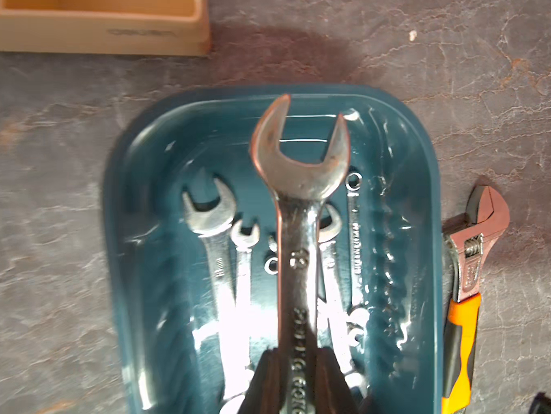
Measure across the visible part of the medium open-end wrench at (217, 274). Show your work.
Physical size: about 12.8 cm
Edge pixels: (210, 209), (232, 396)
Apparent size = sqrt((232 - 210)^2 + (396 - 209)^2) = 188 px
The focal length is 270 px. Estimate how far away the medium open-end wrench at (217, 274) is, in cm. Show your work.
Distance = focal length * physical size / apparent size = 270 * 12.8 / 188 = 18.4 cm
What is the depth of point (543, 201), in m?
0.24
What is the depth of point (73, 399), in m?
0.19
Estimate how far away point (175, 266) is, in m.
0.18
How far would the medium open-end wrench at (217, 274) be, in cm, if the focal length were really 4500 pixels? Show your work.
Distance = focal length * physical size / apparent size = 4500 * 12.8 / 188 = 306.4 cm
